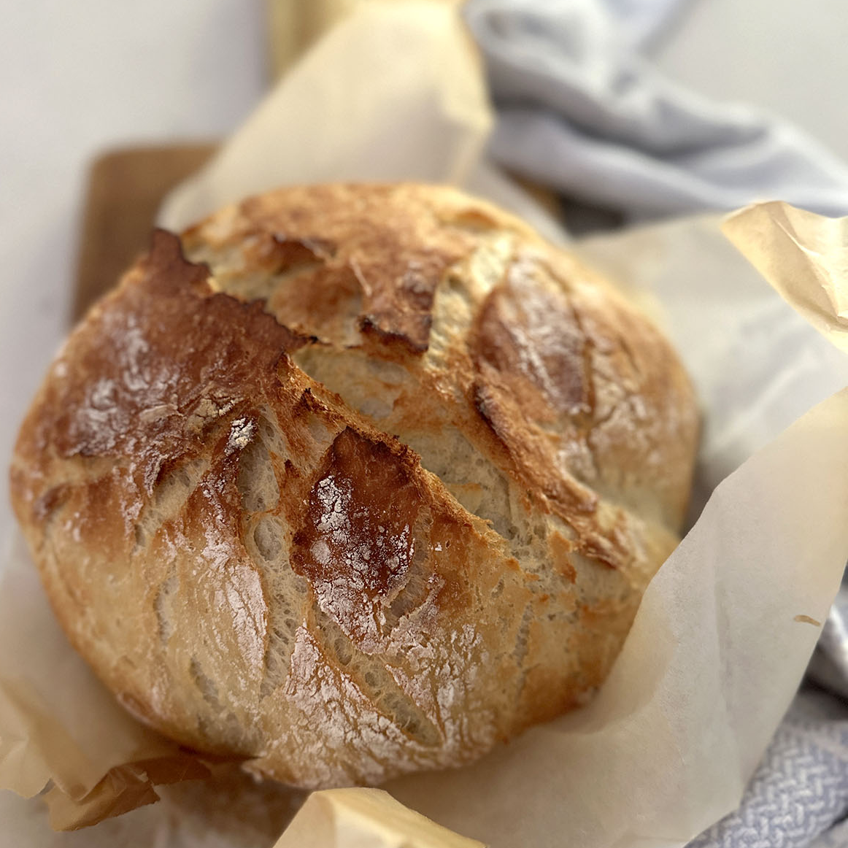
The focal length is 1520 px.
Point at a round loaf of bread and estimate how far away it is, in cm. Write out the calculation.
Location: (356, 479)
Edge pixels: (28, 533), (695, 424)
Span in pixels = √((695 - 28)² + (533 - 424)²) = 676 px
Actual span ≈ 22.0 cm
Depth = focal length × actual span / span in pixels = 1520 × 22.0 / 676 = 49.5 cm
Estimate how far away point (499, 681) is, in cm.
48.6
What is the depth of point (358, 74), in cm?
64.1
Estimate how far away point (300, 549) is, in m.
0.47
